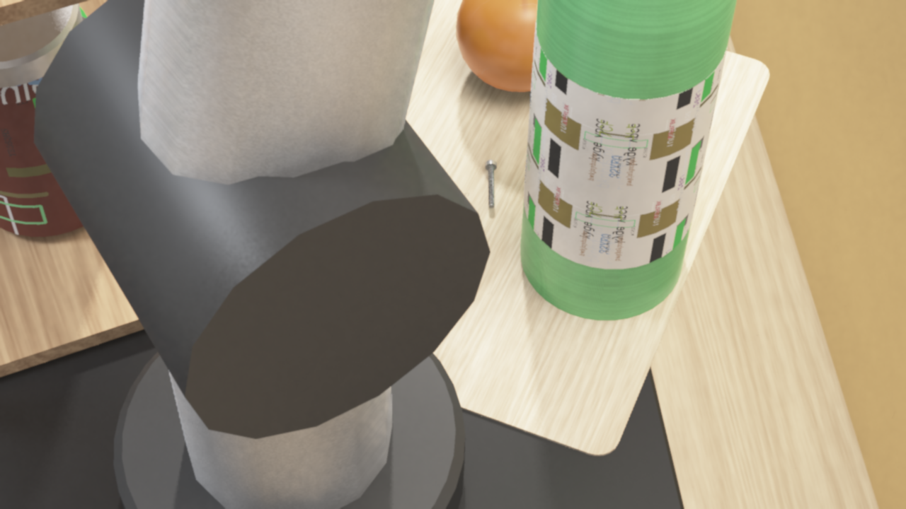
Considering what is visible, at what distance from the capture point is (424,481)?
26.29 inches

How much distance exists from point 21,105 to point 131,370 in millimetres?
128

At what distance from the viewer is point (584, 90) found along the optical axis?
0.641 meters

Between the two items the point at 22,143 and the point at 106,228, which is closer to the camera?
the point at 106,228

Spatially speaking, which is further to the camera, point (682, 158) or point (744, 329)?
point (744, 329)

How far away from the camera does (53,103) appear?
54.5 cm

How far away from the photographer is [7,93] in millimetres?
691

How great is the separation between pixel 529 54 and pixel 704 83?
168 millimetres

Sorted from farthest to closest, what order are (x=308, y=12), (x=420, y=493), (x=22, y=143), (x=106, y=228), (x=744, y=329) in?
(x=744, y=329) > (x=22, y=143) > (x=420, y=493) > (x=106, y=228) > (x=308, y=12)

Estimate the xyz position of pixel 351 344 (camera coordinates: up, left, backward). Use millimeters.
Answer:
(-29, 33, -539)

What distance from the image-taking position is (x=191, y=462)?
67.1 cm

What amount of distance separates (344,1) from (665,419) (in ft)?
3.878

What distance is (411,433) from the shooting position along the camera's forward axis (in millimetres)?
681

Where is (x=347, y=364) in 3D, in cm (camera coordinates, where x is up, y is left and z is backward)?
(-3.6, 3.4, -54.7)

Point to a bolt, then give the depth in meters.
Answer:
(491, 168), 0.805 meters

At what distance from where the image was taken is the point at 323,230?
0.485 meters

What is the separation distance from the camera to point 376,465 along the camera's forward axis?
26.09 inches

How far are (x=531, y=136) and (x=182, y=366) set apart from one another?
0.799ft
